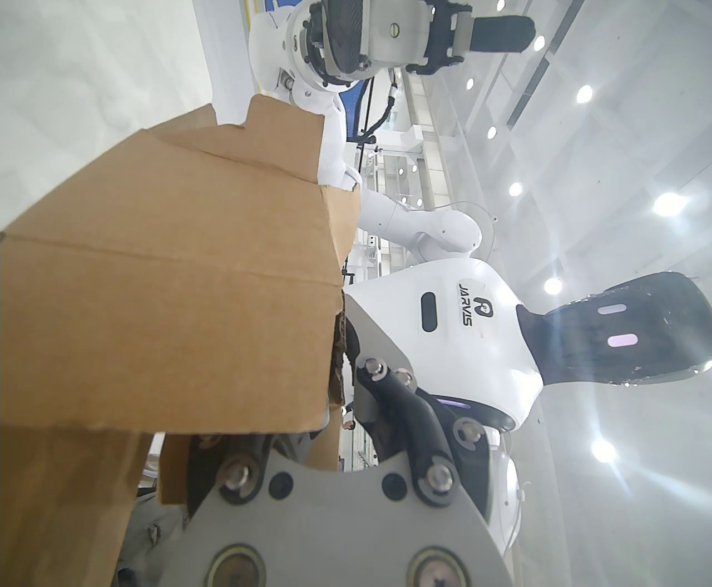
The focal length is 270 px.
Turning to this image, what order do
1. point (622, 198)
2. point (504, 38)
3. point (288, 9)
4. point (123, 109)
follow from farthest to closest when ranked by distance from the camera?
1. point (622, 198)
2. point (123, 109)
3. point (288, 9)
4. point (504, 38)

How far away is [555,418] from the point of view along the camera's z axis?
3.055 m

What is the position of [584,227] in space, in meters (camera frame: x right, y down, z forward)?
(2.881, -0.845, 2.985)

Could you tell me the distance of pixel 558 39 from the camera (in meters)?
3.150

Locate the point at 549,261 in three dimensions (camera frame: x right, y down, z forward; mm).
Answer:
(2751, -487, 3389)

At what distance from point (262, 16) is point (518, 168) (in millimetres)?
4911

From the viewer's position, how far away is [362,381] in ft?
0.294

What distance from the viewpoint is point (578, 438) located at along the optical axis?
278.6cm

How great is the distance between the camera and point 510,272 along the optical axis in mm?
3974

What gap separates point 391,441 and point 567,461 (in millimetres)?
4245

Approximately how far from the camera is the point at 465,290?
40.9cm

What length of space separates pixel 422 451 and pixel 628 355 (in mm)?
510

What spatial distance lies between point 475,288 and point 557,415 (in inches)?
150.29

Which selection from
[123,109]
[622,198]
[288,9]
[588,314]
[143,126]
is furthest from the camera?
[622,198]

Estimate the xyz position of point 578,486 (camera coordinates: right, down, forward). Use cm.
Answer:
(265.0, 209.4, 271.1)

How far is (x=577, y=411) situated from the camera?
2.839 m

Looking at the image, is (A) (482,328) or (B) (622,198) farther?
(B) (622,198)

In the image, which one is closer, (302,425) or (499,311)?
(302,425)

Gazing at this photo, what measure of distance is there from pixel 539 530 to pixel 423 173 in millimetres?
6173

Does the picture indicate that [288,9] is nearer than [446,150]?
Yes

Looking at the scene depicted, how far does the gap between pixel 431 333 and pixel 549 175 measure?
4393 millimetres

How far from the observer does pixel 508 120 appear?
4127 mm

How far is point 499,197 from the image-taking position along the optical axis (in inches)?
167.97
